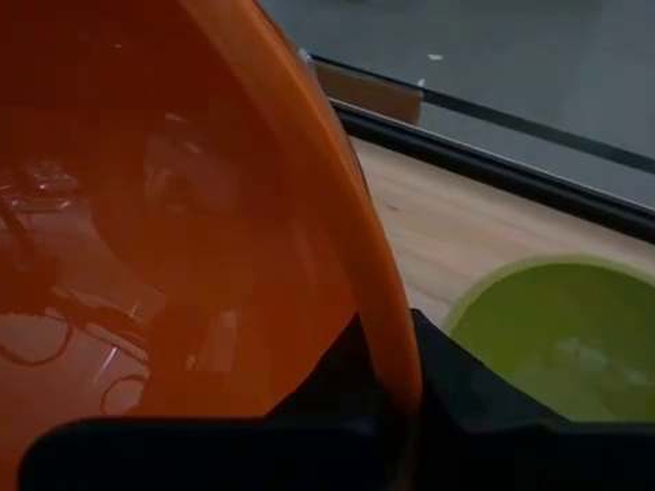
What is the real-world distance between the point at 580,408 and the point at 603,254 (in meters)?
0.151

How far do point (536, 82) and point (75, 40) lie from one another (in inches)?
78.69

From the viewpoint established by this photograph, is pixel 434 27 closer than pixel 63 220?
No

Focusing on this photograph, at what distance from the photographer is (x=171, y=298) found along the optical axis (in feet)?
0.478

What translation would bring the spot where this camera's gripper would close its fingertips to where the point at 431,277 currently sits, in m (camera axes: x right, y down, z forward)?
(0.075, 0.008, 0.265)

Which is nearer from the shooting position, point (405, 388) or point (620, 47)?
point (405, 388)

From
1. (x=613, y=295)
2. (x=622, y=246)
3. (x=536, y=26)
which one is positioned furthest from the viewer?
(x=536, y=26)

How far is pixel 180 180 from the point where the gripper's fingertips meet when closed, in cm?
7.8

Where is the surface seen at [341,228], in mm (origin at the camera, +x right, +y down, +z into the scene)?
(2, -2, 65)

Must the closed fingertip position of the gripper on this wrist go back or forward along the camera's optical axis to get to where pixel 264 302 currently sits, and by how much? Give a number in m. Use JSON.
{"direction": "forward", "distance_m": 0.027}

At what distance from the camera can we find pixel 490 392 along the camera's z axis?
0.209 feet

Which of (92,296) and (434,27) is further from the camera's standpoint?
(434,27)

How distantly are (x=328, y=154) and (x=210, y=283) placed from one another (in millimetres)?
92

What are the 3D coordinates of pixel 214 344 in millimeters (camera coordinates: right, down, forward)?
(-36, 31, 142)

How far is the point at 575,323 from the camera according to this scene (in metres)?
0.297

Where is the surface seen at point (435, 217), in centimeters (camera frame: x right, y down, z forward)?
(10.0, -2.6, 40.6)

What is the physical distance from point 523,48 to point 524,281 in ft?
6.497

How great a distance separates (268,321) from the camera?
13.5 centimetres

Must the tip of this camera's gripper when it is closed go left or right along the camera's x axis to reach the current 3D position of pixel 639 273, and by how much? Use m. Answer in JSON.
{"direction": "right", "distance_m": 0.188}

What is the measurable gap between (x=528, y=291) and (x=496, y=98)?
166.1cm

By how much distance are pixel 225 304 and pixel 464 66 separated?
196.3 cm

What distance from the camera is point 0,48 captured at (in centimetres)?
12.7

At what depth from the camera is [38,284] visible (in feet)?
0.488

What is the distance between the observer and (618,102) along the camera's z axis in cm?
170.5

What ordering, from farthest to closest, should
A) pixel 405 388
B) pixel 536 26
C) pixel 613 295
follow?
1. pixel 536 26
2. pixel 613 295
3. pixel 405 388

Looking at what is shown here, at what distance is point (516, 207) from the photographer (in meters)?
0.407

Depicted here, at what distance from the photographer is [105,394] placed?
14.4 centimetres
